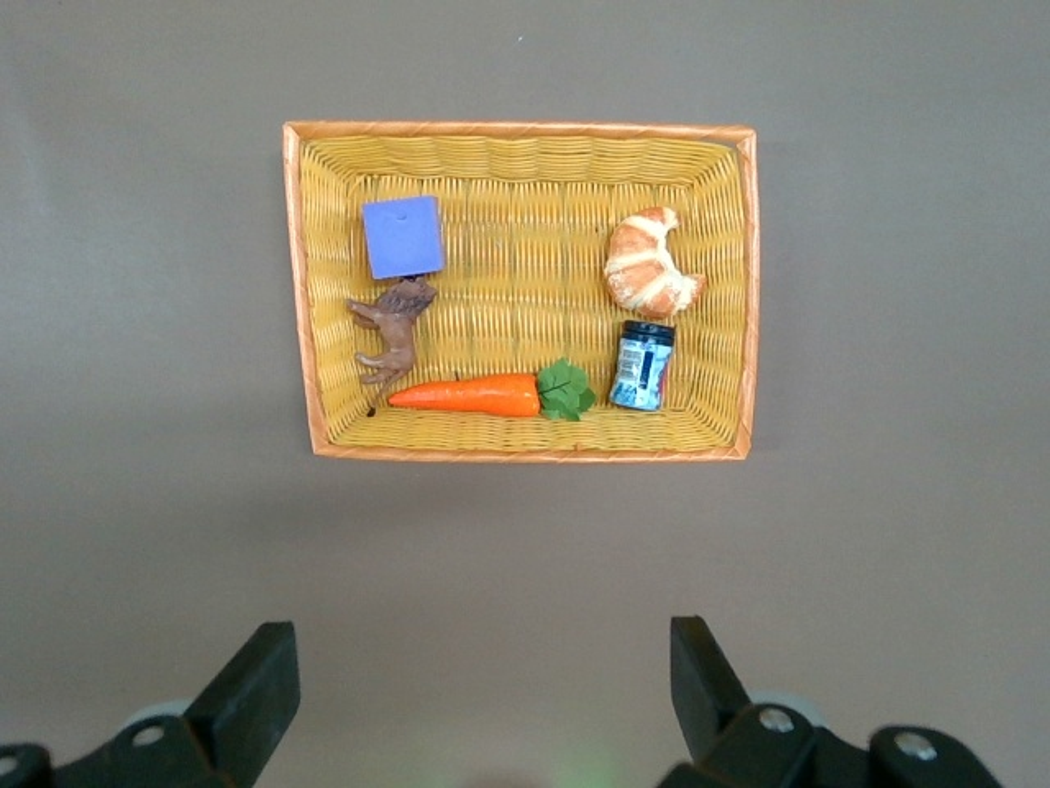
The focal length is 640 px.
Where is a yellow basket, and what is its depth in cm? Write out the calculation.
Location: (534, 196)
Endpoints: (296, 292), (757, 292)
Size in pixels = 757 - 296 = 461 px
Actual size ≈ 39.8 cm
Depth = focal length * actual size / size in pixels = 640 * 39.8 / 461 = 55.3 cm
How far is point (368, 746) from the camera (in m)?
0.68
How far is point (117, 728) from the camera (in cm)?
67.3
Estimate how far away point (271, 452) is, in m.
0.62
